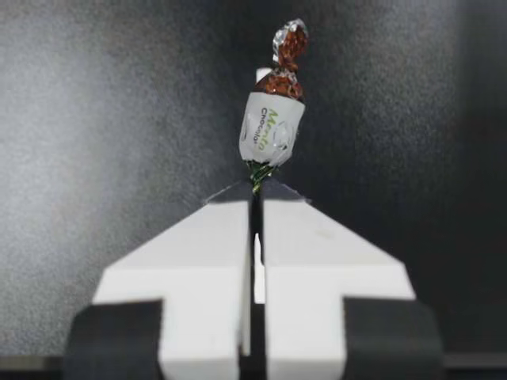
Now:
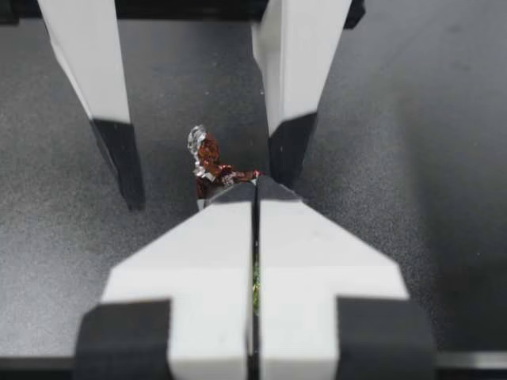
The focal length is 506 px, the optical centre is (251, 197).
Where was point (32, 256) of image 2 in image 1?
[52, 58]
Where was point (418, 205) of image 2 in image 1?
[462, 37]
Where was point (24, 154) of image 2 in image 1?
out of view
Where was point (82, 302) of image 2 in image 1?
[108, 111]
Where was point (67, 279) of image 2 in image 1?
[91, 85]
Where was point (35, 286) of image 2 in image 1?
[58, 89]
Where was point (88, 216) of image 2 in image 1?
[109, 17]
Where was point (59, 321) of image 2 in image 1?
[85, 127]
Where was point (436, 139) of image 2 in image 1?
out of view
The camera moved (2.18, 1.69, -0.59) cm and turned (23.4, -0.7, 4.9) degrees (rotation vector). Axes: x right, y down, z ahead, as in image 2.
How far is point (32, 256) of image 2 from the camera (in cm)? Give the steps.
In image 1: (52, 58)
Lens distortion: small
Without the rotation = (52, 58) rotated by (-23.4, 0.7, -4.9) degrees = (61, 285)
Parallax in x = 61 - 32 = 29 px
Pixels from centre = 61 - 251 = -190 px
Depth = (focal length · move right - pixels from centre · move ahead) / parallax = (506 · 2.18 - (-190) · (-0.59)) / 29 = (1103.08 - 112.1) / 29 = 990.98 / 29 = 34.2 cm
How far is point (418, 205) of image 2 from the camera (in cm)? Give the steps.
In image 1: (462, 37)
Lens distortion: small
Without the rotation = (462, 37) rotated by (-23.4, 0.7, -4.9) degrees = (454, 232)
Parallax in x = 454 - 418 = 36 px
Pixels from centre = 454 - 251 = 203 px
Depth = (focal length · move right - pixels from centre · move ahead) / parallax = (506 · 2.18 - 203 · (-0.59)) / 36 = (1103.08 - (-119.77)) / 36 = 1222.85 / 36 = 34.0 cm
